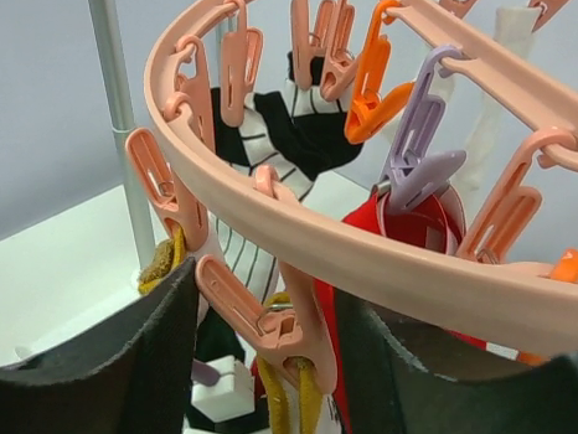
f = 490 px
Question: Is it the point at <357, 368> or the pink clip near <279, 320> that's farther from the camera? Answer in a sentence.
Answer: In terms of distance to the camera, between the point at <357, 368> and the pink clip near <279, 320> the larger belongs to the pink clip near <279, 320>.

Question: What's the z-distance of the point at <112, 279> from the camera? Answer in a sentence.
Answer: The photo places the point at <112, 279> at a depth of 65.2 centimetres.

Question: Compute the norm of the vector from the point at <31, 50> to the pink clip near <279, 320>. Answer in a sentence.
Answer: Measured in 3D, the distance from the point at <31, 50> to the pink clip near <279, 320> is 70.8 centimetres.

Question: How far is the point at <21, 139> from where the picture was taken? Answer in a sentence.
Answer: In this image, the depth of the point at <21, 139> is roughly 73.5 centimetres.

Question: depth of the point at <109, 35>
Answer in a sentence.
Answer: The distance between the camera and the point at <109, 35> comes out to 41.0 centimetres.

